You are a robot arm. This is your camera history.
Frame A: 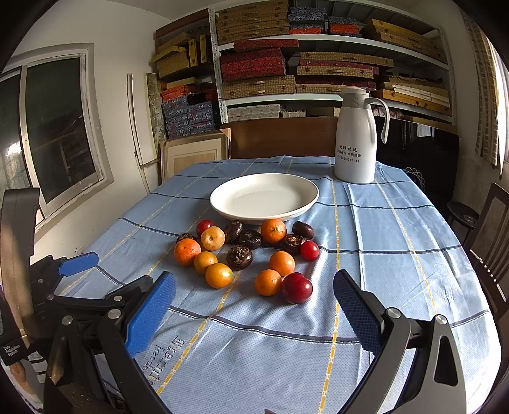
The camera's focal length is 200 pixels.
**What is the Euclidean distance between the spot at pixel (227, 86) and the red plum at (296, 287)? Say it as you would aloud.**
One hundred forty-five centimetres.

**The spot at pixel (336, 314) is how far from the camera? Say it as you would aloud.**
Twenty-one centimetres.

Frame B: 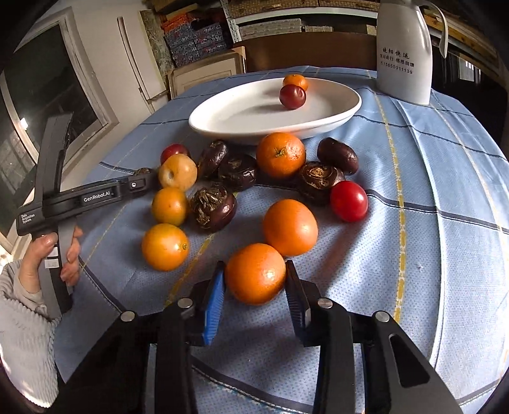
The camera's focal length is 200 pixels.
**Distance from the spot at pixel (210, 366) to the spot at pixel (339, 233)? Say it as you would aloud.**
Thirteen centimetres.

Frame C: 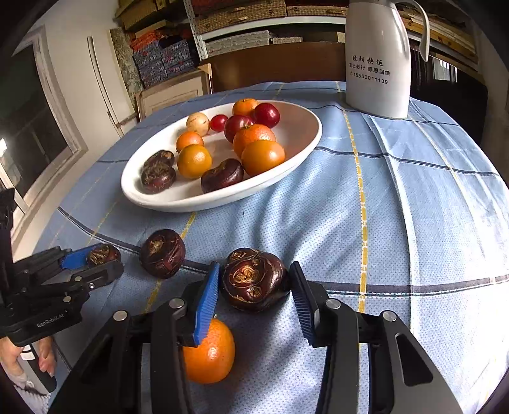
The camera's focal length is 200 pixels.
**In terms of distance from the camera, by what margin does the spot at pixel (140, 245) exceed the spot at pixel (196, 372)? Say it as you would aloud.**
Ten centimetres.

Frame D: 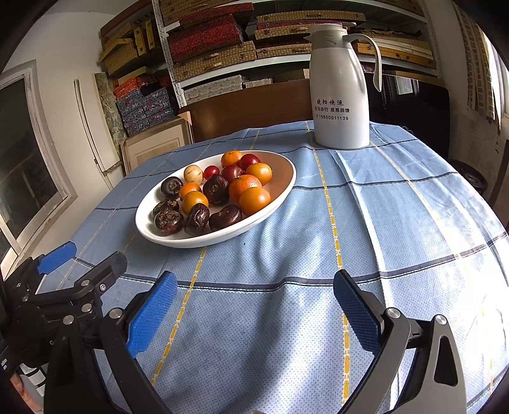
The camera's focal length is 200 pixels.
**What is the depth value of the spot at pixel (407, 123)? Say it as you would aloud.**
Eighty-four centimetres.

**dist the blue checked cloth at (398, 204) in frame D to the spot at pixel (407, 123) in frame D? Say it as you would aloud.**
One hundred thirteen centimetres.

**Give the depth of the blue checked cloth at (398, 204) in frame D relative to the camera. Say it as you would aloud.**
Twenty-two centimetres.

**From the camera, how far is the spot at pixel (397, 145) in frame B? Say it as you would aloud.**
Nineteen centimetres.

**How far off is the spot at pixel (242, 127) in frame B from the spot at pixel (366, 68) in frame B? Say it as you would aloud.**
One hundred eight centimetres.

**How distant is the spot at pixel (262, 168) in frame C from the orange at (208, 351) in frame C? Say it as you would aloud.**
Fourteen centimetres.

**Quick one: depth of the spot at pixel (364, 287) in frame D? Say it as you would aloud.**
Fifteen centimetres.

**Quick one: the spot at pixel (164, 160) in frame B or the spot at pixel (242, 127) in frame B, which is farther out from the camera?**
The spot at pixel (242, 127) in frame B.

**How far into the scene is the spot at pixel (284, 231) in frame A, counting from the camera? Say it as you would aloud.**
Thirty-four centimetres.

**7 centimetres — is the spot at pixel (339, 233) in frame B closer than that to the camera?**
Nope.

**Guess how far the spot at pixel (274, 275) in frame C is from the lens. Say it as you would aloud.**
Eleven centimetres.

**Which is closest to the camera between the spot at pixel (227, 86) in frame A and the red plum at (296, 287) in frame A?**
The red plum at (296, 287) in frame A.

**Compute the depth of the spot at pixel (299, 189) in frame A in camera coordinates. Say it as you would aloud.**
Fifty centimetres.

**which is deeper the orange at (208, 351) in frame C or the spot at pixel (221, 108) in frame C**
The spot at pixel (221, 108) in frame C.

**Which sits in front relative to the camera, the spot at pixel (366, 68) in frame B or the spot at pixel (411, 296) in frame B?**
The spot at pixel (411, 296) in frame B.

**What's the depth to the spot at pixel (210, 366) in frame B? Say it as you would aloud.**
Nine centimetres.

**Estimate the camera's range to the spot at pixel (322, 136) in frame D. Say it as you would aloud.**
Forty-one centimetres.

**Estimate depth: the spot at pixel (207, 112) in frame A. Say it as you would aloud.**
One hundred forty-one centimetres.

